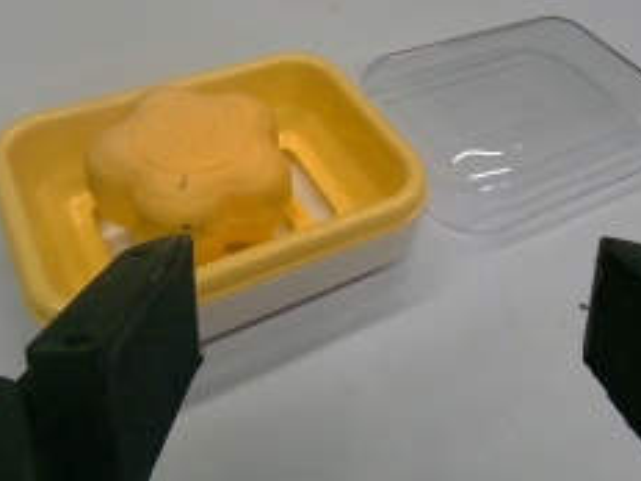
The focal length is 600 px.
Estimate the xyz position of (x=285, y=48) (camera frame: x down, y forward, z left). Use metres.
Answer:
(-0.097, 0.304, 0.017)

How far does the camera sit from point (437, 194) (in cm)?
24.5

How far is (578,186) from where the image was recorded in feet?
0.838

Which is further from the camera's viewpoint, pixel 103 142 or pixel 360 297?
pixel 360 297

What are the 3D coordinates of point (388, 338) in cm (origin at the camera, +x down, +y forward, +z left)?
(3.3, 20.1, -2.3)

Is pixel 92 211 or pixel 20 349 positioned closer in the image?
pixel 20 349

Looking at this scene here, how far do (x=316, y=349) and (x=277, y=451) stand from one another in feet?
0.117

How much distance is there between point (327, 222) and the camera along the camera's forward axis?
0.603ft

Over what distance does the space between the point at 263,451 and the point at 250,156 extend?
0.291ft

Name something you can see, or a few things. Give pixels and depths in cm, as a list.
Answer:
- yellow soap dish (357, 114): 22.3 cm

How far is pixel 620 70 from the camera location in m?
0.315

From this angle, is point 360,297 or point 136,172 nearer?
point 136,172

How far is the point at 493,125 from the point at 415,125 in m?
0.037

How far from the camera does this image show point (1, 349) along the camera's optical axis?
189 mm

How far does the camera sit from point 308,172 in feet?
0.778

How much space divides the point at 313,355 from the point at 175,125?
3.38 inches

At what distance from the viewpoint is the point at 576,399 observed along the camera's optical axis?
7.54 inches

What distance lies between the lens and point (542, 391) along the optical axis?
0.193 metres
